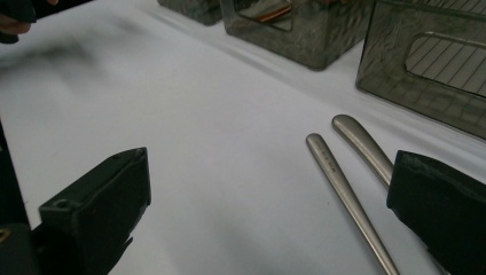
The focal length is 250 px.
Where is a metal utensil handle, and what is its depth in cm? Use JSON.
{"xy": [349, 127], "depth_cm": 18.8}
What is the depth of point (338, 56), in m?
0.253
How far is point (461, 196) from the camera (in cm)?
6.2
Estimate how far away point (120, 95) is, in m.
0.266
